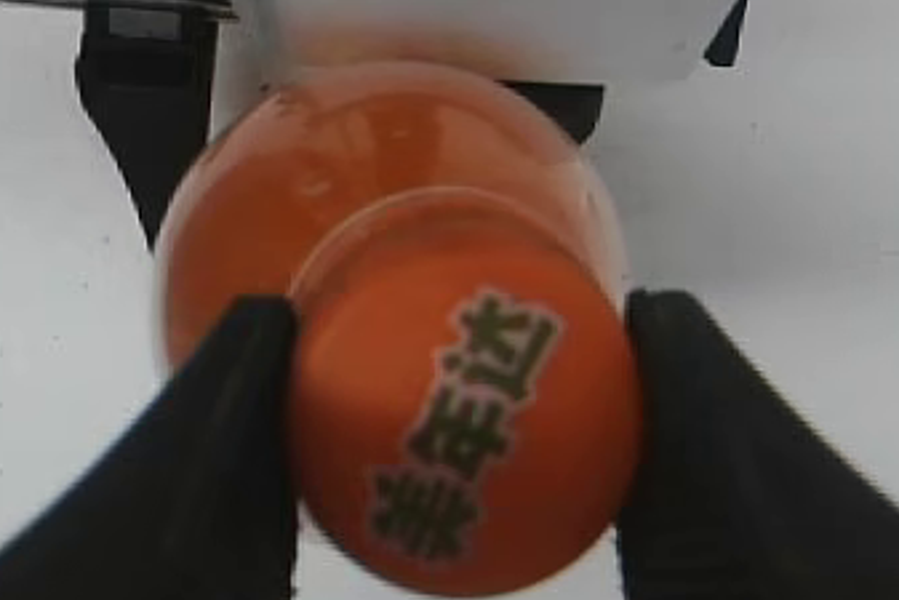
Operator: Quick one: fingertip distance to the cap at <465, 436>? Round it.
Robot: Around 0.02 m
